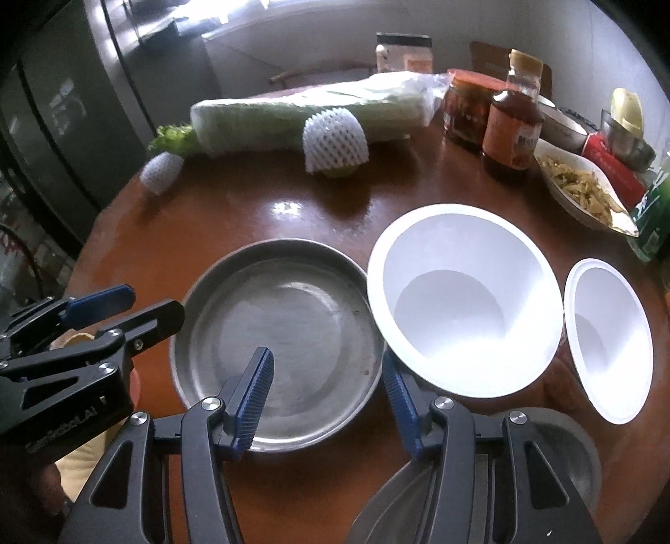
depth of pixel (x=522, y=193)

Pixel (x=522, y=193) sits about 21.3 cm away.

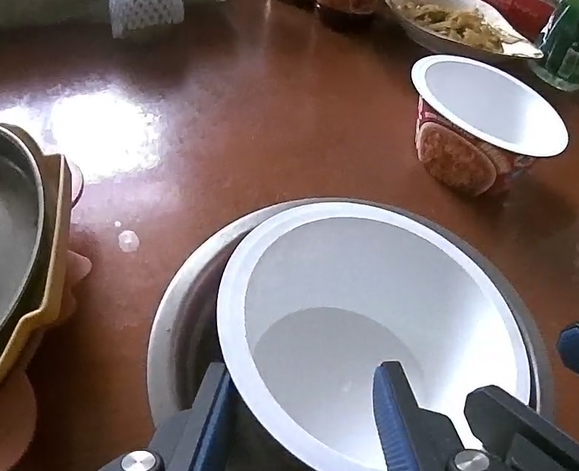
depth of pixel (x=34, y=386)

Pixel (x=34, y=386) sits about 16.5 cm away.

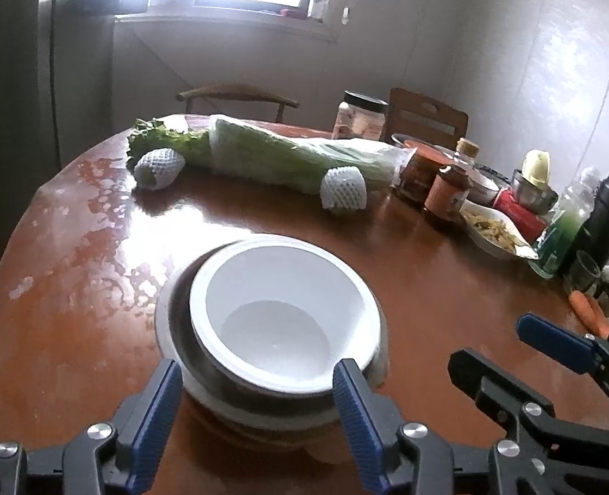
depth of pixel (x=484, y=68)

Pixel (x=484, y=68) sits about 119.5 cm away.

